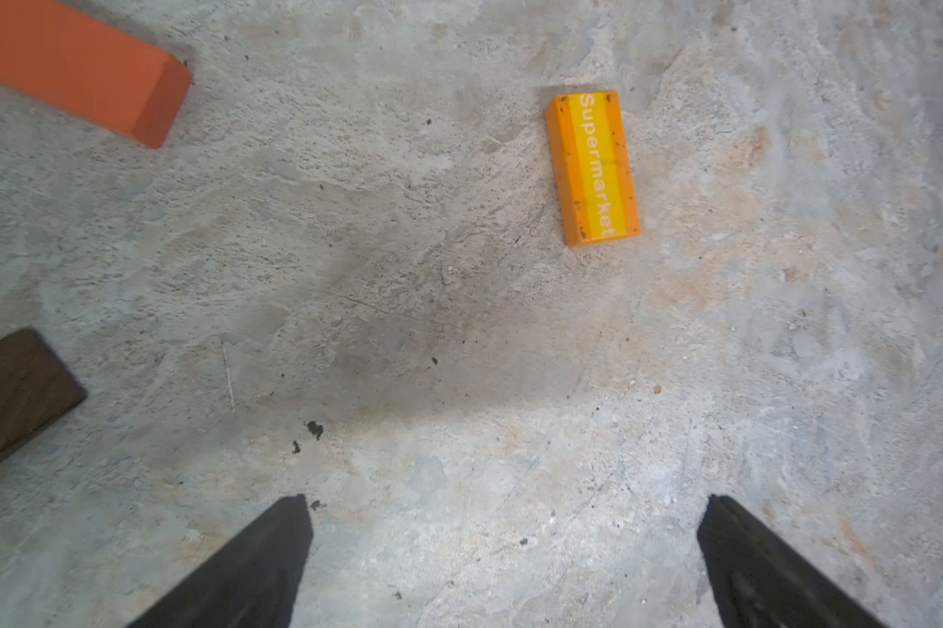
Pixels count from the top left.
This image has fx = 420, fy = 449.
<question>Once the picture is rotated 180 degrees, which would have the smaller top-origin y pixel value, the orange lettered block at x=593, y=168 or the orange-red block at x=62, y=54?</question>
<answer>The orange lettered block.</answer>
<question>If this photo is mirrored horizontally, which side of the orange lettered block at x=593, y=168 will the orange-red block at x=62, y=54 be on, right or left?</question>
<answer>Right.</answer>
<question>Would a sideways shift to the camera's right take the gripper toward or away from the orange-red block at x=62, y=54?</question>
<answer>Away from.</answer>
